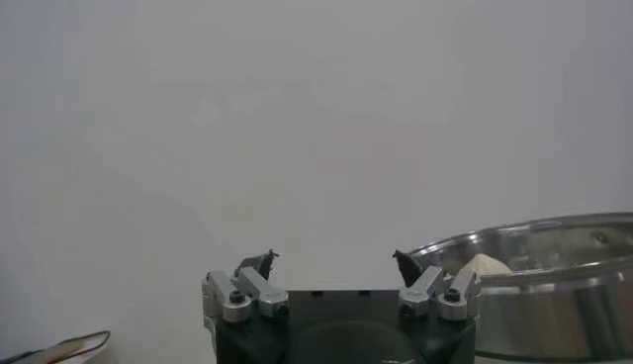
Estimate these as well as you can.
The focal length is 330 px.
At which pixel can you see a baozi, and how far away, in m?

484,265, 0.445m

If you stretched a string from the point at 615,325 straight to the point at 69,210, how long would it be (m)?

0.845

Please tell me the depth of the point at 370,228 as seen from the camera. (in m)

0.686

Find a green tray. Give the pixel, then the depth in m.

No green tray visible.

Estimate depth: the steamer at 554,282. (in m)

0.255

